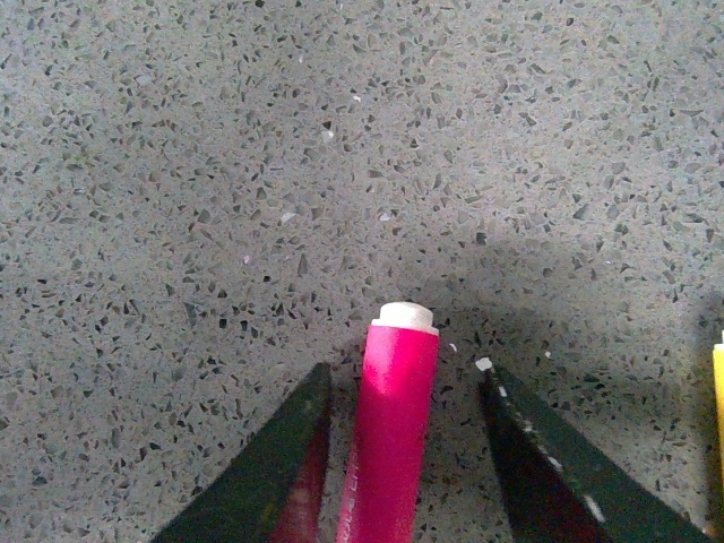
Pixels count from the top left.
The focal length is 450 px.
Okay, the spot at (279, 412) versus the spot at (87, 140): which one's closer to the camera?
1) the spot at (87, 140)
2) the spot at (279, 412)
2)

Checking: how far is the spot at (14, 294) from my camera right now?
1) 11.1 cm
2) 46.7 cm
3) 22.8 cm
1)

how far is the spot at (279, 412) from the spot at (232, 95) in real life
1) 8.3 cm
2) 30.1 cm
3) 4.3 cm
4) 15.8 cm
1)

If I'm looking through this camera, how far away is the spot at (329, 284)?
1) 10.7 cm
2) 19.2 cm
1)

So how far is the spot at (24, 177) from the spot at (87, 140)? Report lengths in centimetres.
1.9 cm

